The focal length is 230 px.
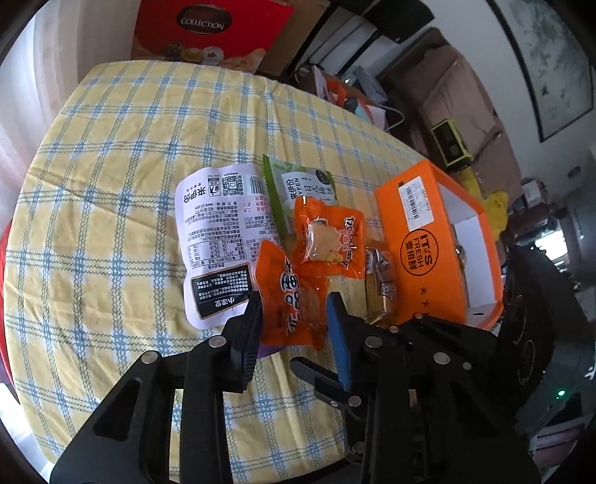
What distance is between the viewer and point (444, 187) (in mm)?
238

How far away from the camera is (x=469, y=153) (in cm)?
49.0

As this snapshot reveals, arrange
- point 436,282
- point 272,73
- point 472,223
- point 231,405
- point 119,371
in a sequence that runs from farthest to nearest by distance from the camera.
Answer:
point 272,73, point 472,223, point 436,282, point 231,405, point 119,371

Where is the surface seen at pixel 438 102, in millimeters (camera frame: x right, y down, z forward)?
(578, -560, 676)

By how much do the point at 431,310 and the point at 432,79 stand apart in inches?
39.41

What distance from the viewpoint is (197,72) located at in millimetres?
184

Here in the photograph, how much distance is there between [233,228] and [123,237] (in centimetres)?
7.5

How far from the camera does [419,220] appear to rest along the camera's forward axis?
0.196 metres

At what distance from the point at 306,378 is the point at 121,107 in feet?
0.860

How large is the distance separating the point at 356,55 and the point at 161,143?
36.64 inches

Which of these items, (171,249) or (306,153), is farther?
(306,153)

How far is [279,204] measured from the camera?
0.166 m

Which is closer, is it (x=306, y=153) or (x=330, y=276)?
(x=330, y=276)

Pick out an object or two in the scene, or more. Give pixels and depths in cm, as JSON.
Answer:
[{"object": "checked tablecloth", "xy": [111, 209], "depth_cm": 11.6}, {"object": "white-labelled pouch", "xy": [219, 238], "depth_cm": 12.6}, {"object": "green-edged pouch", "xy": [298, 185], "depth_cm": 17.4}, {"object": "open orange box", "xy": [436, 246], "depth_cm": 17.8}]

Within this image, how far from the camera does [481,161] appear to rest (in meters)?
1.023

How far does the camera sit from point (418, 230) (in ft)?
0.643

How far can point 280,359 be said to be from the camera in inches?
5.46

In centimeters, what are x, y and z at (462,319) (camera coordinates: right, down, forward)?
(13.7, 6.5, 14.4)
